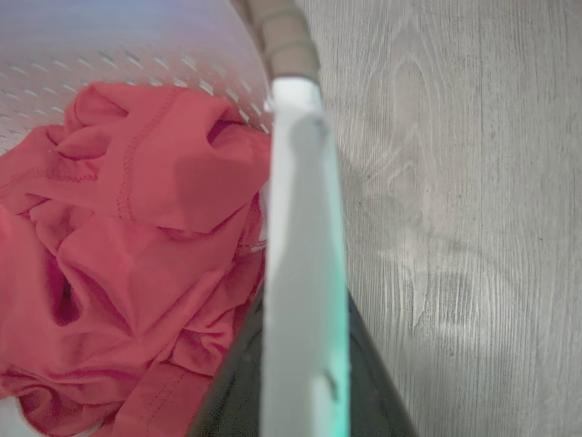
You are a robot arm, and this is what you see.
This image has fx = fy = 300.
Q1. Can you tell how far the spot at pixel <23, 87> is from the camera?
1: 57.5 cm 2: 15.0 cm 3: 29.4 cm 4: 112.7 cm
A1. 2

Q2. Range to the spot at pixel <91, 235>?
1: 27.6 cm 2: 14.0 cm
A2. 2

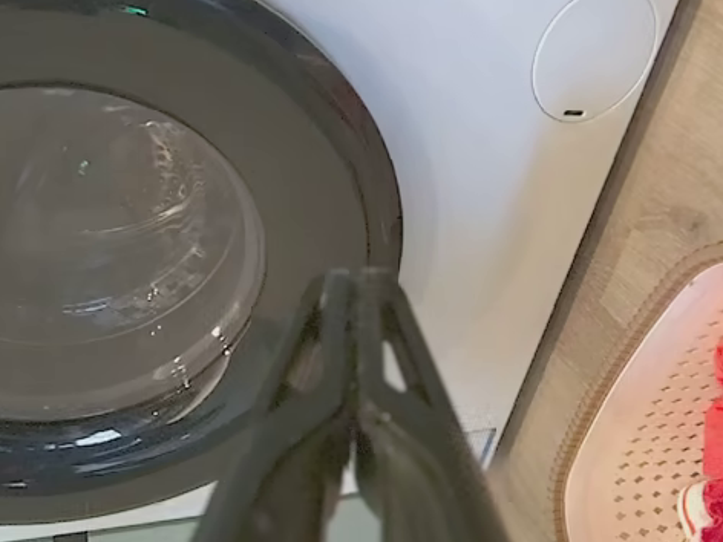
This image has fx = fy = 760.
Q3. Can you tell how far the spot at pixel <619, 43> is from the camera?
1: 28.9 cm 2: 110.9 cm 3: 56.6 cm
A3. 3

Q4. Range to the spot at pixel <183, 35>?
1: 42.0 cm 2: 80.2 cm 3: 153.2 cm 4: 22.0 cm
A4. 1

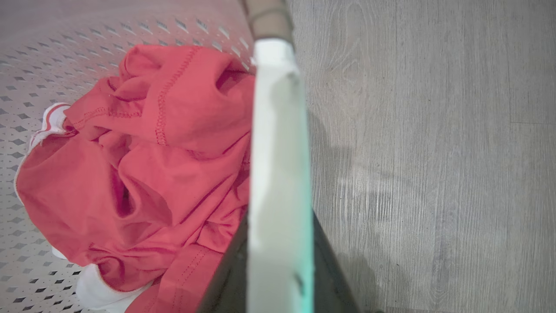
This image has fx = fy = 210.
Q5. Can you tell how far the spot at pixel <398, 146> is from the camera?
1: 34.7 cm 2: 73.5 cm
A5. 1

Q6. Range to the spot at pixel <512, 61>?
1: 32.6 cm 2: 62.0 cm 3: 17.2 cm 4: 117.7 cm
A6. 1

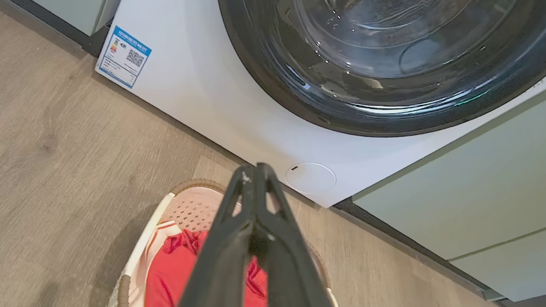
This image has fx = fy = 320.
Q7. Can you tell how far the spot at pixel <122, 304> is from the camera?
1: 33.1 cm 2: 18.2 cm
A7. 1

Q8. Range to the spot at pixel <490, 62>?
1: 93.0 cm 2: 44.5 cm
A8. 2

